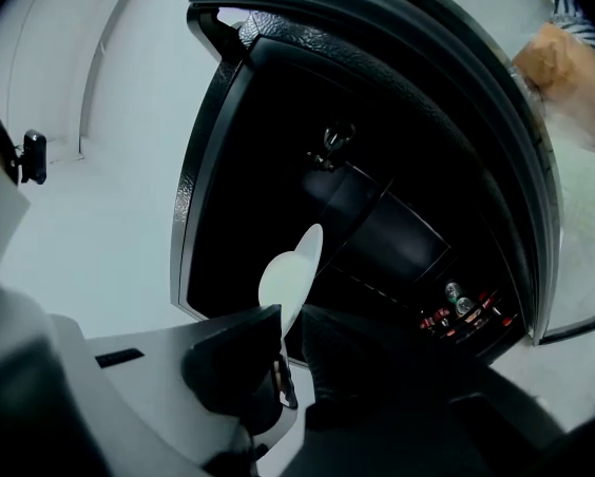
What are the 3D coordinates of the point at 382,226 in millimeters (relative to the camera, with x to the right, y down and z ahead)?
(237, -32, 416)

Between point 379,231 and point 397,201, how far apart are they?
0.097 meters

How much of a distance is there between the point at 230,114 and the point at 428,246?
1.881 feet

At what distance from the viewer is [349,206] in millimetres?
386

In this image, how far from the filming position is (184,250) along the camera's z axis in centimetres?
14.8

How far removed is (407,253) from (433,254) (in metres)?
0.095

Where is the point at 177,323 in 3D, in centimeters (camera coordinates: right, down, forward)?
(-40.5, 29.7, 43.2)

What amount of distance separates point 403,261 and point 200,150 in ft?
1.845

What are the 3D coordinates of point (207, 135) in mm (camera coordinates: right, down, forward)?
(-67, -76, 95)

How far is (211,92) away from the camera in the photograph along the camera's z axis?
0.079 meters

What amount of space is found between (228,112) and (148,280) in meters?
0.693

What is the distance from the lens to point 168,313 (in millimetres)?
435

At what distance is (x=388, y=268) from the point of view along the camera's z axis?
1.565ft

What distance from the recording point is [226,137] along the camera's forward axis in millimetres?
97

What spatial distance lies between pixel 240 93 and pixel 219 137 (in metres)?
0.035

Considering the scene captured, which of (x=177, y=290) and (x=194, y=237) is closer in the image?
(x=194, y=237)

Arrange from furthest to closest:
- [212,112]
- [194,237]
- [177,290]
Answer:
[177,290], [194,237], [212,112]

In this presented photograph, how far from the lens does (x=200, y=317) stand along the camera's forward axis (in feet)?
0.696

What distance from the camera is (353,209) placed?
38.8 centimetres

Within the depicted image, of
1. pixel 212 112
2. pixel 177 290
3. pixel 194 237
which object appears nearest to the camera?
pixel 212 112

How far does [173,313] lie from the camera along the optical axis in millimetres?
446
